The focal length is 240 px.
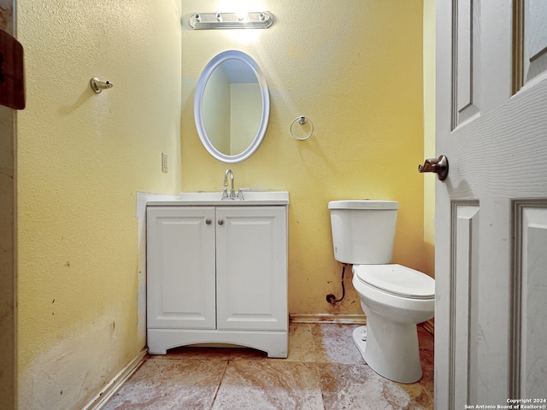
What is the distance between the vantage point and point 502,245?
402 millimetres

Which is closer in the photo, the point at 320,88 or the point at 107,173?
the point at 107,173

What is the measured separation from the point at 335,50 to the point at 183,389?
203 cm

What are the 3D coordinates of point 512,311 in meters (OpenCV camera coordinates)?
(0.39, 0.17, 0.38)

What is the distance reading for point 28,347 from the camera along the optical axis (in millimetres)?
634

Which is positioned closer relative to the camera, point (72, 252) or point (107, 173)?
point (72, 252)

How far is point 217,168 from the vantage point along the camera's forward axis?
1606 mm

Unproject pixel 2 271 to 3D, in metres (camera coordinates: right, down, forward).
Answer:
(-0.45, 0.11, 0.39)

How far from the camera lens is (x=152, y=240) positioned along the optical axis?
1.18 metres

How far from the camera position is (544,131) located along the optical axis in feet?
1.08

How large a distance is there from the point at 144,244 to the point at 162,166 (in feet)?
1.52

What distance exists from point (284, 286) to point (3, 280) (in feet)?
3.09

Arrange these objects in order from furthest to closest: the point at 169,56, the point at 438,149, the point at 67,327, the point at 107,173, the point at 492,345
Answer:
1. the point at 169,56
2. the point at 107,173
3. the point at 67,327
4. the point at 438,149
5. the point at 492,345

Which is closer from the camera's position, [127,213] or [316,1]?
[127,213]

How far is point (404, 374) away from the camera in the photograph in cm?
100

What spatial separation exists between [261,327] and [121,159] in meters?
1.00

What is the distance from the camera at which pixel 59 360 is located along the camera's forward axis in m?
0.72

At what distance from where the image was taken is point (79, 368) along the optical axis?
784 millimetres

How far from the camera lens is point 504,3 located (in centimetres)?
40

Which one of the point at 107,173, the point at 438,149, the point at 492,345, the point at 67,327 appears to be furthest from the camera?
the point at 107,173

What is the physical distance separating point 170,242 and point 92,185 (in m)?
0.43

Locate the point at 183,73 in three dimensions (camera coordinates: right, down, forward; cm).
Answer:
(-62, -90, 161)

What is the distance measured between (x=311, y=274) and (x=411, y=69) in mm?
1498
